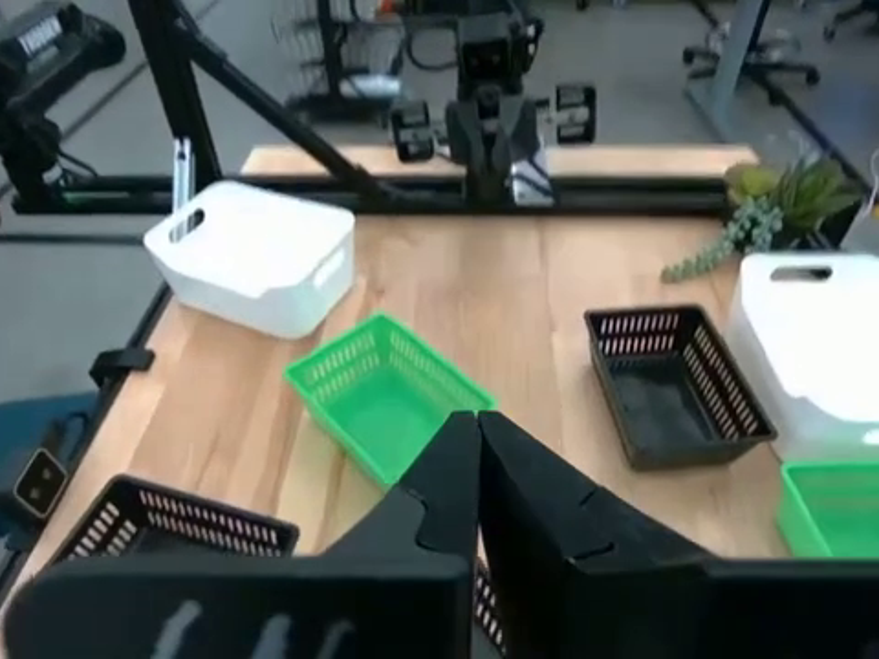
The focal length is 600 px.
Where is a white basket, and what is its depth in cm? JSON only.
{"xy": [249, 248], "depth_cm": 66.0}
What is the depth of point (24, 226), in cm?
205.7
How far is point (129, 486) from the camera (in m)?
0.42
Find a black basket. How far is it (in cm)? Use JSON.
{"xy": [693, 421], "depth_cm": 50.3}
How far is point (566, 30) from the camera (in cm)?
326.9
